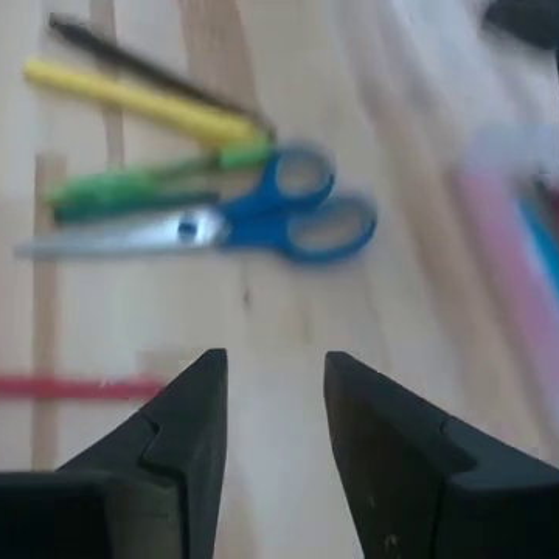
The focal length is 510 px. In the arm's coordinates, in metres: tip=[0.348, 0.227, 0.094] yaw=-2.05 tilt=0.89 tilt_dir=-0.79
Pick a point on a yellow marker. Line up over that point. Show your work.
Yellow marker: pixel (213, 124)
Spot straight below the gripper: (155, 445)
Error right in the picture ≈ 0.020 m
Error up in the picture ≈ 0.176 m
Picture right, in the arm's axes = (cos(yaw), sin(yaw)) = (cos(-2.05), sin(-2.05)) = (-0.461, -0.887)
Picture up, in the arm's axes = (-sin(yaw), cos(yaw)) = (0.887, -0.461)
Move = error right × picture right + error up × picture up = 0.020 × (-0.461, -0.887) + 0.176 × (0.887, -0.461) = (0.147, -0.099) m
Target = tip + move = (0.348, 0.227) + (0.147, -0.099) = (0.495, 0.128) m
Length of the move = √(0.147² + (-0.099)²) = 0.177 m
Lined up to begin with (within 0.02 m)? 0.177 ≥ 0.02, so no
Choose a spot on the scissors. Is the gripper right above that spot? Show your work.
Scissors: pixel (288, 218)
Spot straight below the gripper: (155, 445)
Error right in the picture ≈ 0.063 m
Error up in the picture ≈ 0.122 m
Picture right, in the arm's axes = (cos(yaw), sin(yaw)) = (cos(-2.05), sin(-2.05)) = (-0.461, -0.887)
Picture up, in the arm's axes = (-sin(yaw), cos(yaw)) = (0.887, -0.461)
Move = error right × picture right + error up × picture up = 0.063 × (-0.461, -0.887) + 0.122 × (0.887, -0.461) = (0.079, -0.112) m
Target = tip + move = (0.348, 0.227) + (0.079, -0.112) = (0.427, 0.115) m
Length of the move = √(0.079² + (-0.112)²) = 0.137 m
Lined up (within 0.02 m)? 0.137 ≥ 0.02, so no
